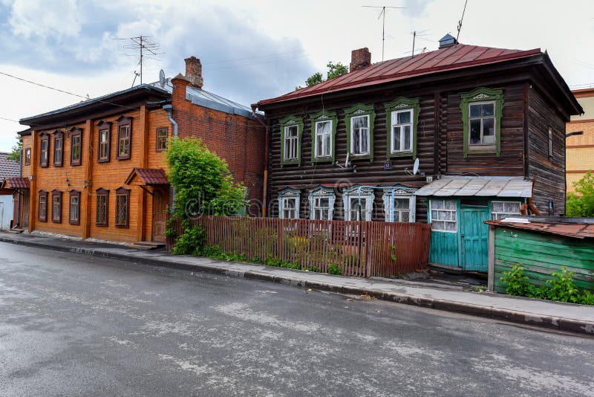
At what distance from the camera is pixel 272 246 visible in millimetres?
12516

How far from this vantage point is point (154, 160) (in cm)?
1755

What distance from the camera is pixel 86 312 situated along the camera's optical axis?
21.9ft

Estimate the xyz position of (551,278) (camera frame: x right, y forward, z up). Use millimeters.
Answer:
(5334, 8219, -1674)

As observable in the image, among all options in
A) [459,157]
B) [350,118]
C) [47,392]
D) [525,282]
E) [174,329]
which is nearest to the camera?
[47,392]

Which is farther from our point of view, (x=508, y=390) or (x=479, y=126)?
(x=479, y=126)

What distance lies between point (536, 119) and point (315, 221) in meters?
8.70

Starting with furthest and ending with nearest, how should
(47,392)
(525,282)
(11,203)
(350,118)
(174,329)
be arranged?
(11,203) > (350,118) > (525,282) > (174,329) > (47,392)

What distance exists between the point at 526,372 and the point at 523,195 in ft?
25.1

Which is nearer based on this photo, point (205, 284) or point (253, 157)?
point (205, 284)

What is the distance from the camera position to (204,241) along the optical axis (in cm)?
1469

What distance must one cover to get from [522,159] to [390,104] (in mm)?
5113

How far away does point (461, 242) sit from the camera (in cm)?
1231

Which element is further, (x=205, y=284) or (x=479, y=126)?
(x=479, y=126)

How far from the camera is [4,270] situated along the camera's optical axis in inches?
436

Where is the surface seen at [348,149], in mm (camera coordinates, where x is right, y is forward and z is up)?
(2154, 16359, 2061)

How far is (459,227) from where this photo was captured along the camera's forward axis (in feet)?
40.8

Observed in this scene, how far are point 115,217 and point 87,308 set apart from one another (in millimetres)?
13345

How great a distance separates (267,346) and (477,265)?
354 inches

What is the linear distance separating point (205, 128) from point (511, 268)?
13.6m

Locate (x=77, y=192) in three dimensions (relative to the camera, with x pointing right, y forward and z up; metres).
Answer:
(-12.24, 21.86, 0.35)

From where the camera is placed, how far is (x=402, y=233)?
11062 millimetres

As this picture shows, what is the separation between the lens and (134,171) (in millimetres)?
16531
